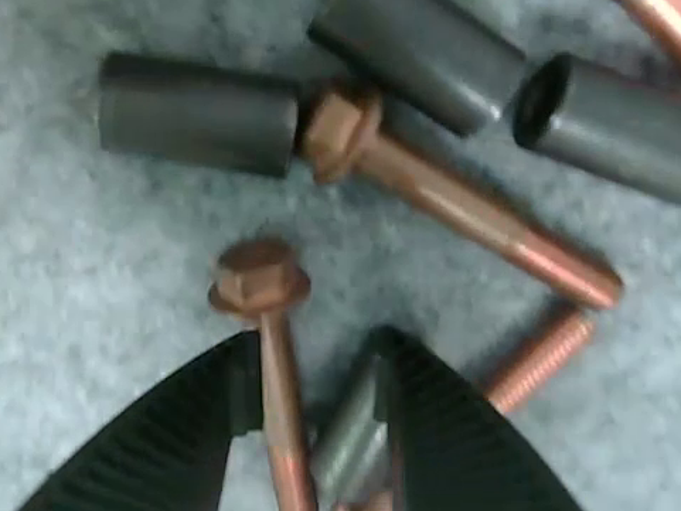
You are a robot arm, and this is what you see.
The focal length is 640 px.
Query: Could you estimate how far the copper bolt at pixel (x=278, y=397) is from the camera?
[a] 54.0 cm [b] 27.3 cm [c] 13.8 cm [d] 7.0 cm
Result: c
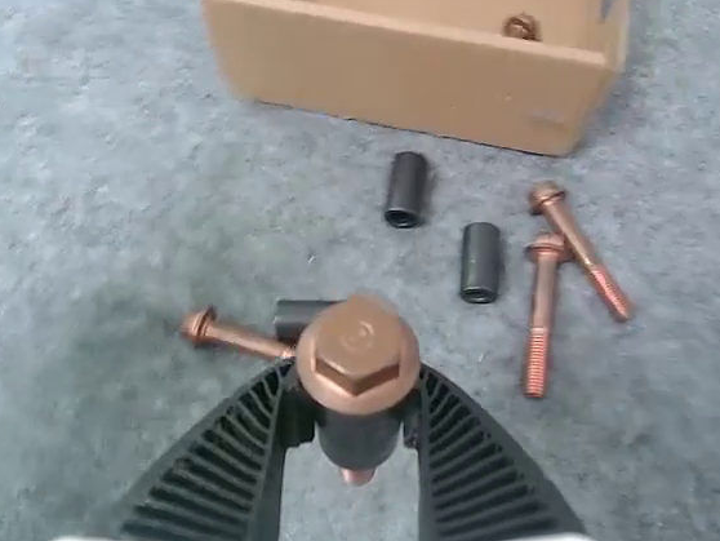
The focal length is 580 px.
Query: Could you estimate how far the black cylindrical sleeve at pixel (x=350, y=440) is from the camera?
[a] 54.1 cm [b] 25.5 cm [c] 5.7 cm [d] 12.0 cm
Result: d
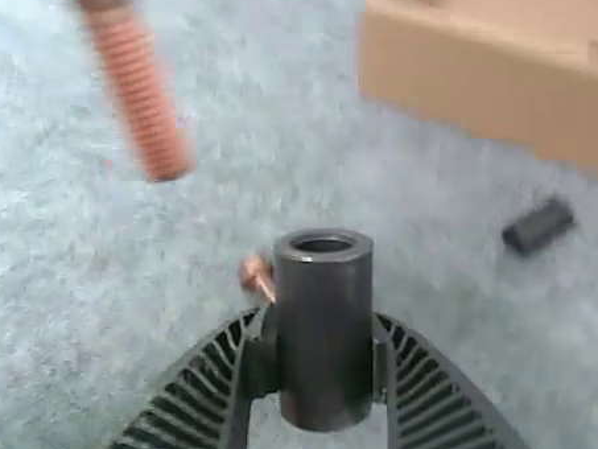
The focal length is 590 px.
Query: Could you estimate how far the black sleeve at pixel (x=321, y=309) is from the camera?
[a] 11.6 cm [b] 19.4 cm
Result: a
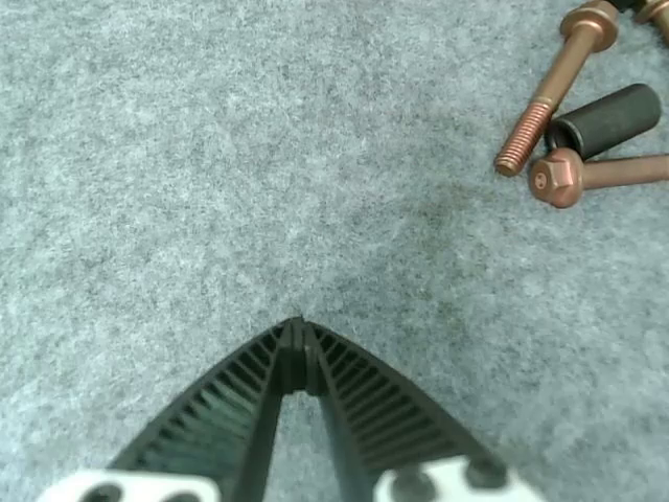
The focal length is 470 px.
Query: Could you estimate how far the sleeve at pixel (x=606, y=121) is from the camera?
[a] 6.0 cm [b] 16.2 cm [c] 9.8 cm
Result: b
